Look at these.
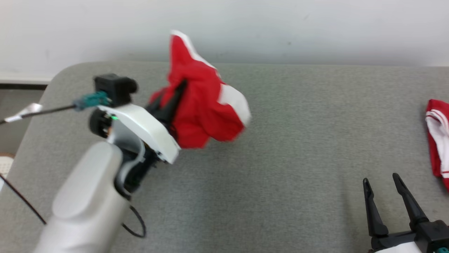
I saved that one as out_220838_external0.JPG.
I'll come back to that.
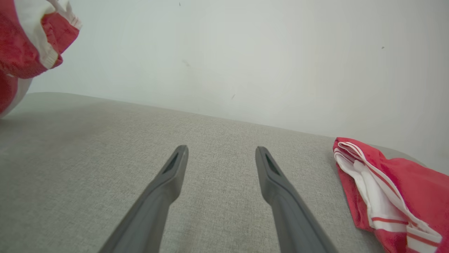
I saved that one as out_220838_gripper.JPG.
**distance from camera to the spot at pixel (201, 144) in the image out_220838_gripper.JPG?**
0.274 metres

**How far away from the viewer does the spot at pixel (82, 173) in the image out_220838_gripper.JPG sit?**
0.204 metres

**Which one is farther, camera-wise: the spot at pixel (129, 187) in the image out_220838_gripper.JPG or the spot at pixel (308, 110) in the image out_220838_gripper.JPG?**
the spot at pixel (308, 110) in the image out_220838_gripper.JPG

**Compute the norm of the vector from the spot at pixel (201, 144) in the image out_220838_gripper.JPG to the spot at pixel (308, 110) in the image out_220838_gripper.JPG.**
0.416 metres

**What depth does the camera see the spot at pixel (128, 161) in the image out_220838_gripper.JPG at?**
0.225 metres

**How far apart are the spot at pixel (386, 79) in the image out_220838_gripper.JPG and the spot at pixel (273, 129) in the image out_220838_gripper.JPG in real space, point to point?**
0.389 metres

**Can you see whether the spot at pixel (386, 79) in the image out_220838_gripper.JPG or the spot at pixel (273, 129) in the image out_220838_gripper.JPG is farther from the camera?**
the spot at pixel (386, 79) in the image out_220838_gripper.JPG

